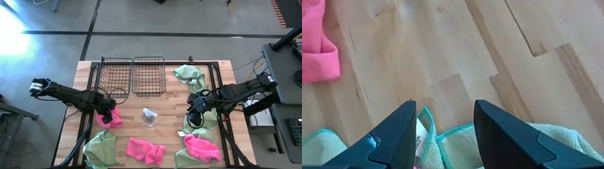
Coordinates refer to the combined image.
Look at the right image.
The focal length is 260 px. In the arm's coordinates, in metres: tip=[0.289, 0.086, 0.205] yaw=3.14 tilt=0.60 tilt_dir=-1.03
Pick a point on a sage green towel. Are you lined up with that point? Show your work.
Sage green towel: at (444, 159)
Where the gripper would land if lowered straight down: (495, 111)
Error right in the image ≈ -0.061 m
Error up in the image ≈ -0.059 m
Image right, in the arm's axes = (cos(yaw), sin(yaw)) = (cos(3.14), sin(3.14)) = (-1.000, 0.002)
Image up, in the arm's axes = (-sin(yaw), cos(yaw)) = (-0.002, -1.000)
Move = error right × image right + error up × image up = -0.061 × (-1.000, 0.002) + (-0.059) × (-0.002, -1.000) = (0.061, 0.059) m
New position = tip + move = (0.289, 0.086) + (0.061, 0.059) = (0.350, 0.145) m
Length of the move = √(0.061² + 0.059²) = 0.085 m
Lined up (within 0.02 m)? 0.085 ≥ 0.02, so no
